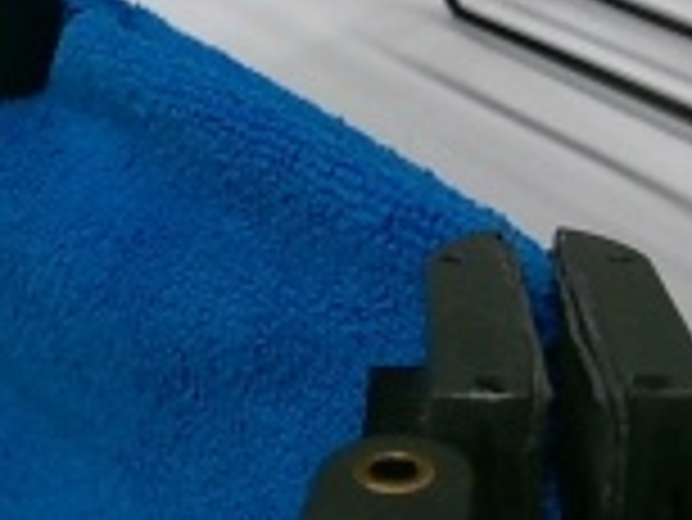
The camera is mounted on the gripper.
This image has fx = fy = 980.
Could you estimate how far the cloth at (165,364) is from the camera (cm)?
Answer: 16.0 cm
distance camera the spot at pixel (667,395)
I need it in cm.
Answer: 7.5 cm
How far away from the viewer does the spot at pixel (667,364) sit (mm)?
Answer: 80 mm
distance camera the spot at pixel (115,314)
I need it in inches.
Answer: 6.5 in
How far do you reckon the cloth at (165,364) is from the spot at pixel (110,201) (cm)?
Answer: 3.0 cm
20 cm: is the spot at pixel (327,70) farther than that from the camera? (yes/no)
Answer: yes
